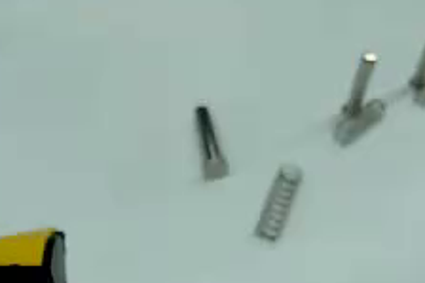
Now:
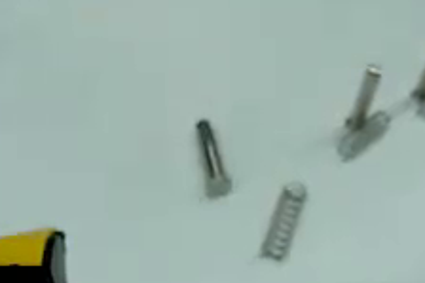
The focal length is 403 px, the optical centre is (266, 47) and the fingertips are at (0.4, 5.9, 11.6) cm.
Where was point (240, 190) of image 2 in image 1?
[236, 173]
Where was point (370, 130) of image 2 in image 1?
[366, 116]
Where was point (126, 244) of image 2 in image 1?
[123, 227]
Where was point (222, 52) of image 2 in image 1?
[221, 43]
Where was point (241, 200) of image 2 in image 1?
[237, 182]
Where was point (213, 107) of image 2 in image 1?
[210, 95]
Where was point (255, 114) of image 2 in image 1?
[252, 103]
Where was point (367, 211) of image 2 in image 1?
[362, 196]
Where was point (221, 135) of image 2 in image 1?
[218, 119]
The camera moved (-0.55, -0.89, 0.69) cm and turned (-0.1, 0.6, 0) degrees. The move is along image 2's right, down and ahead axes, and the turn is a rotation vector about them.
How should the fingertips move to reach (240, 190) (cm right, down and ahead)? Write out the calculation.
Match in image 1: (236, 173)
Lens distortion: too large to triangulate
Depth ≈ 25.0 cm
Right of the camera ≈ -1.7 cm
Down from the camera ≈ 9.3 cm
From the fingertips = (right, down, depth) - fingertips = (-1.7, 9.3, 25.0) - (0.4, 5.9, 11.6) = (-2.1, 3.4, 13.4) cm
Would the fingertips close on that exact spot? no
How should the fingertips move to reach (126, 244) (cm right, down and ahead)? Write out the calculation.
Match in image 1: (123, 227)
Lens distortion: too large to triangulate
Depth ≈ 20.6 cm
Right of the camera ≈ -8.2 cm
Down from the camera ≈ 11.5 cm
From the fingertips = (right, down, depth) - fingertips = (-8.2, 11.5, 20.6) - (0.4, 5.9, 11.6) = (-8.6, 5.6, 9.0) cm
Would the fingertips close on that exact spot? no
